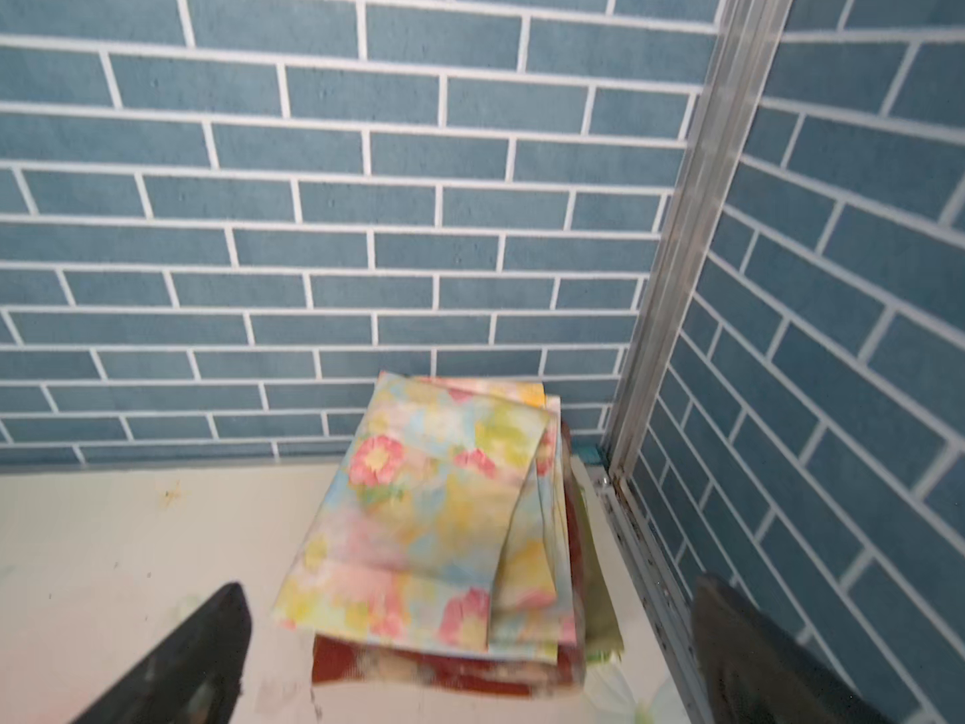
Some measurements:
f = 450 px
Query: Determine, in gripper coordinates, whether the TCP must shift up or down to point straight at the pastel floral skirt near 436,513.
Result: In the gripper's frame, pointing straight at the pastel floral skirt near 436,513 requires the gripper to move down.
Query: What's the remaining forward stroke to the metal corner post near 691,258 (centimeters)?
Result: I'd say 35.7 centimeters.
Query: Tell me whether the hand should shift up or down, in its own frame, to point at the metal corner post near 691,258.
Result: For pointing at the metal corner post near 691,258, the required vertical shift in the gripper's frame is down.
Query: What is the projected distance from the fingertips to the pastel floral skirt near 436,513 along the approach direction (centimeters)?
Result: 19.6 centimeters.
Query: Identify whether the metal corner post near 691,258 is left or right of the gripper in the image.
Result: Hmm, right.
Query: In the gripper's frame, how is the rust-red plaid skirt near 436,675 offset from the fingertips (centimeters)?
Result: It's 1.8 centimeters left, 28.8 centimeters down and 14.3 centimeters forward in the gripper's frame.
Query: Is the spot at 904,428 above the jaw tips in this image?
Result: Yes.
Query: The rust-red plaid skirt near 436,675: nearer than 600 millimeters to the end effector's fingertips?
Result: yes
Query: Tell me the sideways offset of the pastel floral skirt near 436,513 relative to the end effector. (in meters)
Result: 0.017 meters left or so.
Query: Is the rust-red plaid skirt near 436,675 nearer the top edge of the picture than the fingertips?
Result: No.
